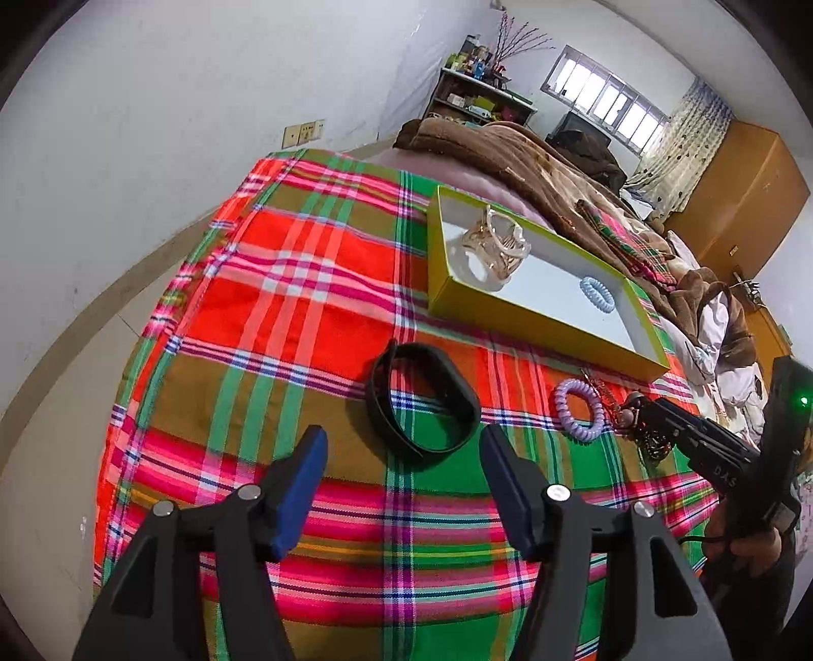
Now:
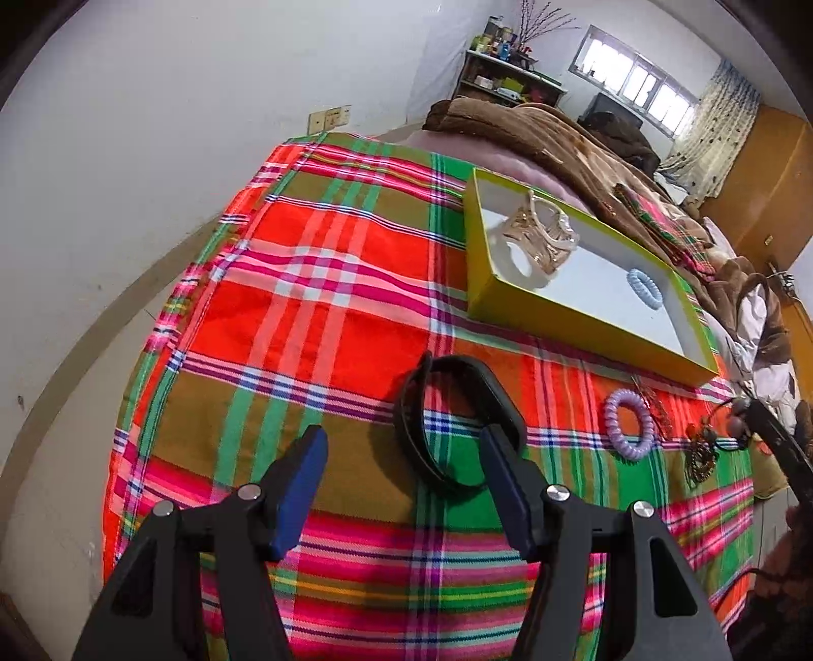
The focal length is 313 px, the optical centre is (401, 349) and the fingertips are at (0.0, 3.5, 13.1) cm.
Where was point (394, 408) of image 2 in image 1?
[366, 387]
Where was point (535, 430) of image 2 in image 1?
[489, 410]
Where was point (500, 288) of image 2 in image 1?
[458, 290]
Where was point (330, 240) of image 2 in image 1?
[309, 246]
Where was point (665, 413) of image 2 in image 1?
[616, 402]
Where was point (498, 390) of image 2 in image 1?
[457, 376]
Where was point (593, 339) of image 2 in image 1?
[545, 336]
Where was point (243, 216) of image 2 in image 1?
[230, 222]
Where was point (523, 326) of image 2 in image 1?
[478, 322]
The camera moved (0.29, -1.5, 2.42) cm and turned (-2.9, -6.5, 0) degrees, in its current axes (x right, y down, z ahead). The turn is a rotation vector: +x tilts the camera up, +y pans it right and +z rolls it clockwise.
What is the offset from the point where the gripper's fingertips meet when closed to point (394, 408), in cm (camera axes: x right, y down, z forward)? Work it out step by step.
Same point in image 1: (366, 387)
Lens distortion: small
Without the rotation = (366, 387) rotated by (2.9, 6.5, 0) degrees = (402, 371)
Shift in y = 371 - 408 = -37 px
Pixels from centre = 371 - 349 = 22 px
Depth = (focal length * move down - pixels from centre * move ahead) / shift = (313 * (-1.5) - 22 * 2.42) / (-37) = (-469.5 - 53.24) / (-37) = -522.74 / (-37) = 14.1 cm
Right of the camera = (x - centre x) * depth / focal length = (394 - 401) * 14.1 / 313 = -0.3 cm
Down from the camera = (y - centre y) * depth / focal length = (408 - 349) * 14.1 / 313 = 2.7 cm
Offset = (right, down, depth) - fingertips = (-0.3, 2.7, 14.1) - (0.0, 3.5, 13.1) = (-0.3, -0.8, 1.0) cm
Would closing now pinch that exact spot? maybe
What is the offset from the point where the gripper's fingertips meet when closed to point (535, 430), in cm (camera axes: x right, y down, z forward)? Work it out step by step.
Same point in image 1: (489, 410)
Lens distortion: too large to triangulate
Estimated depth: about 14.8 cm
Right of the camera: about 6.9 cm
Down from the camera: about 4.2 cm
Offset = (right, down, depth) - fingertips = (6.9, 4.2, 14.8) - (0.0, 3.5, 13.1) = (6.9, 0.7, 1.7) cm
Would closing now pinch that exact spot? no
